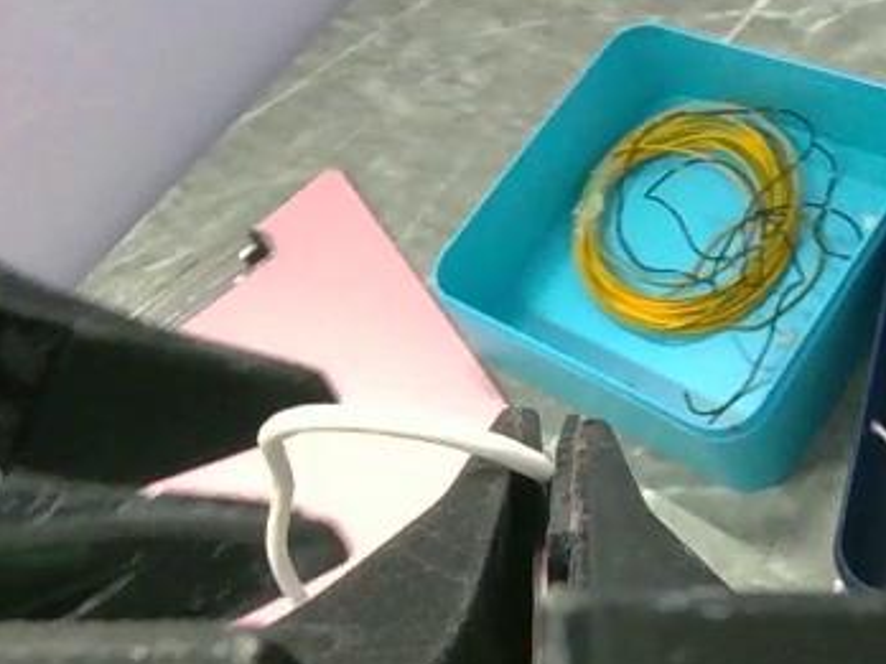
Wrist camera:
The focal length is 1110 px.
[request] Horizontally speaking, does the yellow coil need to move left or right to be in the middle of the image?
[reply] left
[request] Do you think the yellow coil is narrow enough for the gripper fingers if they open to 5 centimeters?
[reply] No.
